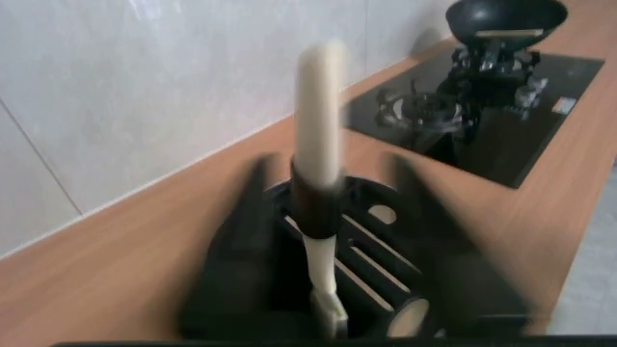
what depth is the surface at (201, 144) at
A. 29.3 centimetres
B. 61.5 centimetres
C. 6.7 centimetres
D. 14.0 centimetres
B

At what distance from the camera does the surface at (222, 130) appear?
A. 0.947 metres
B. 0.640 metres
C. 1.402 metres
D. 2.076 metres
B

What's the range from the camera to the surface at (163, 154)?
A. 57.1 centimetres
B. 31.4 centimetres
A

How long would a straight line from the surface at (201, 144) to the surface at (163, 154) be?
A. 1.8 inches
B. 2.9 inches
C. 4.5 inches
B

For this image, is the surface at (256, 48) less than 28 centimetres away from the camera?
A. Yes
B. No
B

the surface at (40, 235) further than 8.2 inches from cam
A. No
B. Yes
B

